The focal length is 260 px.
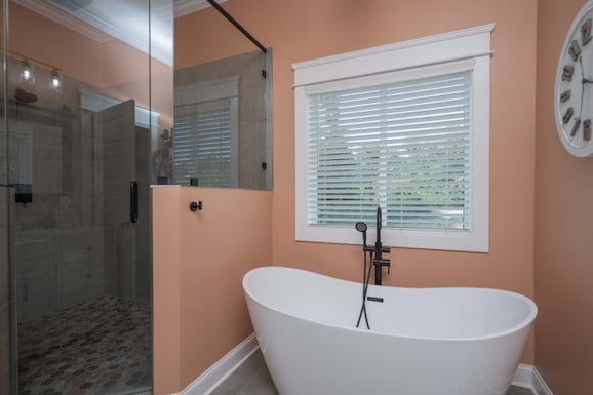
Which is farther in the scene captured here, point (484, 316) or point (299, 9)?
point (299, 9)

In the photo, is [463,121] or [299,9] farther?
[299,9]

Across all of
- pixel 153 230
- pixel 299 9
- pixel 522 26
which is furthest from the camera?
pixel 299 9

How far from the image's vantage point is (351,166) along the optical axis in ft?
6.81

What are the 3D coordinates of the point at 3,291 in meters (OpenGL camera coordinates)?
(-1.31, -0.42, -1.14)

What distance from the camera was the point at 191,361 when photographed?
1.45 metres

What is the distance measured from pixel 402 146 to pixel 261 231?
128 centimetres

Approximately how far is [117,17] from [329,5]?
5.16ft

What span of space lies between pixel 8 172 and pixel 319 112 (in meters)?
1.97

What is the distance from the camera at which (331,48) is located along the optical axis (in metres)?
2.10

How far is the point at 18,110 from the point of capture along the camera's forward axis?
1521 mm

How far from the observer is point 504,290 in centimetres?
153

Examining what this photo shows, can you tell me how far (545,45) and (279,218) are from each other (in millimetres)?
2044

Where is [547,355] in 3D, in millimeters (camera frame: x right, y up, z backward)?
(1425, -898, -1469)

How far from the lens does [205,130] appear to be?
1827 mm

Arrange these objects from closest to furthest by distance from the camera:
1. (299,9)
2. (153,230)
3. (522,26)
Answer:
(153,230)
(522,26)
(299,9)

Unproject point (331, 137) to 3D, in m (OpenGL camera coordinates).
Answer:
(0.29, 0.49, -2.13)

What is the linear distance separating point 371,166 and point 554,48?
3.77 ft

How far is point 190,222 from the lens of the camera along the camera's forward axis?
4.77ft

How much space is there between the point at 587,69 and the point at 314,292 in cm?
184

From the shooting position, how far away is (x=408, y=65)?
72.8 inches

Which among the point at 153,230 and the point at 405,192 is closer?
the point at 153,230

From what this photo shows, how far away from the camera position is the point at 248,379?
5.53 feet
